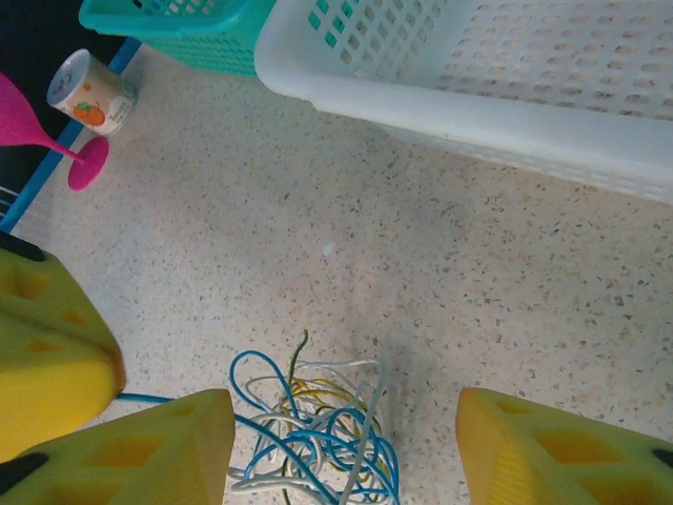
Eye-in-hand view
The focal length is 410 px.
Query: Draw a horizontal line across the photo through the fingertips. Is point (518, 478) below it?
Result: Yes.
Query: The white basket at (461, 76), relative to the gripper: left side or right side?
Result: Right.
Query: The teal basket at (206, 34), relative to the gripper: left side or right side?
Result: Left.
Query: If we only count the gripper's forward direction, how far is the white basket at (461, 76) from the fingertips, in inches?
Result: 8.7 in.
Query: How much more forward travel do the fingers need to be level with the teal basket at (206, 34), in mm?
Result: 221 mm.
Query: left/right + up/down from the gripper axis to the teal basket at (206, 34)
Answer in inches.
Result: 3.3 in left, 3.3 in up.
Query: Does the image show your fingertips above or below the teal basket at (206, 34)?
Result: Below.
